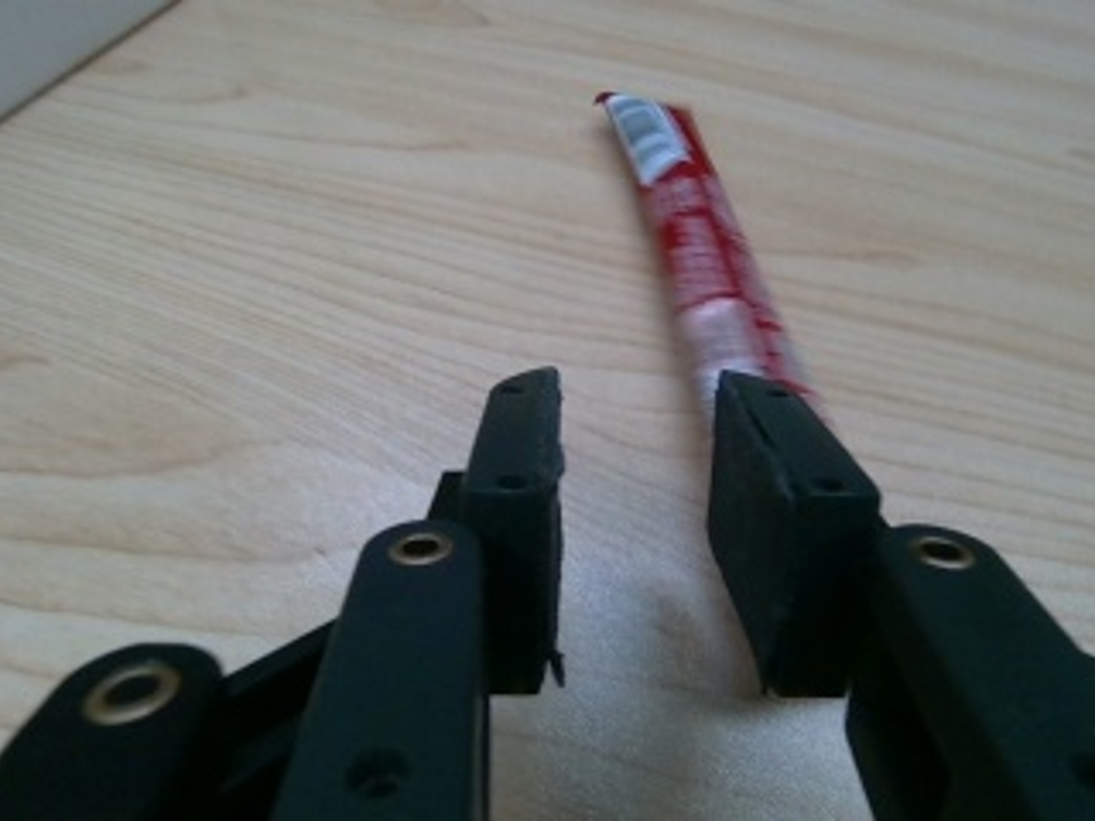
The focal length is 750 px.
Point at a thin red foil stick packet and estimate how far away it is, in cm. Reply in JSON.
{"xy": [703, 258], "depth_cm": 16.0}
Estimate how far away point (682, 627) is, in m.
0.12
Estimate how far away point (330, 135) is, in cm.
19.2
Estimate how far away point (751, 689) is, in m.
0.11
